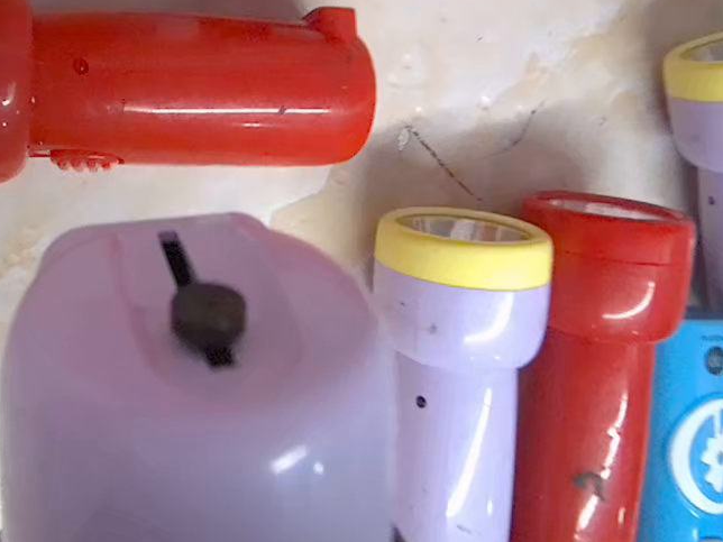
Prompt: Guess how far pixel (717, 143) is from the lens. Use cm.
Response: 25 cm

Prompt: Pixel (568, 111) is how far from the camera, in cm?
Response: 26 cm

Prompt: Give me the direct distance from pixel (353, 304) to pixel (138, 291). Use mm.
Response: 19 mm

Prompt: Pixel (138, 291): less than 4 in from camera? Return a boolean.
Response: True

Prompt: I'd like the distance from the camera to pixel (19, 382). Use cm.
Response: 6 cm

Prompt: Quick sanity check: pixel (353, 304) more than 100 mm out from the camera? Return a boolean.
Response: False

